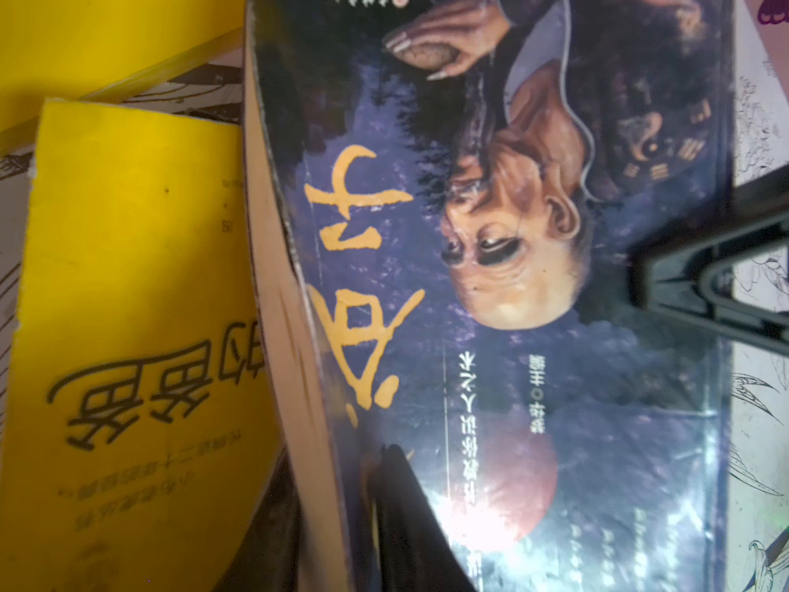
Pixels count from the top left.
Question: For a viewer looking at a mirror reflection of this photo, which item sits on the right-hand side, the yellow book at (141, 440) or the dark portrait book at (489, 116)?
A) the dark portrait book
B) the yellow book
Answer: B

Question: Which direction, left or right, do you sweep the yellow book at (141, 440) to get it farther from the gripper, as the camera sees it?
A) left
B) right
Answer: A

